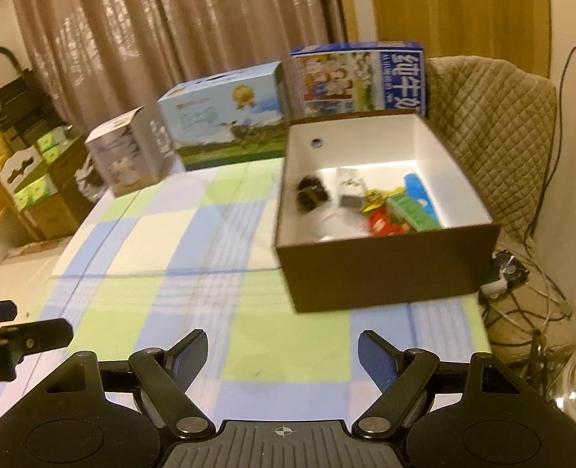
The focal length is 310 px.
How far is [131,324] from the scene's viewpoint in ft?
1.367

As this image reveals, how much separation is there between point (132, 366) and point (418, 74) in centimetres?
67.2

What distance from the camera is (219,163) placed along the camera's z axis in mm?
724

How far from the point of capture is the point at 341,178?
506 mm

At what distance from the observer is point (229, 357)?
350 millimetres

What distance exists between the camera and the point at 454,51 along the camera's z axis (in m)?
0.574

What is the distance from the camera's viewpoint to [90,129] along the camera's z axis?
163.3cm

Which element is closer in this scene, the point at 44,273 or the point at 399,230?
the point at 399,230

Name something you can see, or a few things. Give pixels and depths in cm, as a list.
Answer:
- green carton [412,213]: 39.6 cm
- red packet [379,225]: 43.0 cm
- blue tube [418,188]: 49.3 cm

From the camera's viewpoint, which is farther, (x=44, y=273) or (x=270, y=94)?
(x=44, y=273)

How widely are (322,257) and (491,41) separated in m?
0.724

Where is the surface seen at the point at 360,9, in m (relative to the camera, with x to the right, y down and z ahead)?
(0.210, -0.658, 0.712)

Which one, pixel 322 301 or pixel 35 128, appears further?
pixel 35 128

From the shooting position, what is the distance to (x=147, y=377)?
72 mm

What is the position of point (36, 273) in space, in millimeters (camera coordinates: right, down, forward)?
(-1139, 150, 1060)

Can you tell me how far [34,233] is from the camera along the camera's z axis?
1.205m

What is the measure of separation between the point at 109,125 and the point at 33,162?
111.3 centimetres

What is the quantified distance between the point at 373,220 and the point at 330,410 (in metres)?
0.270
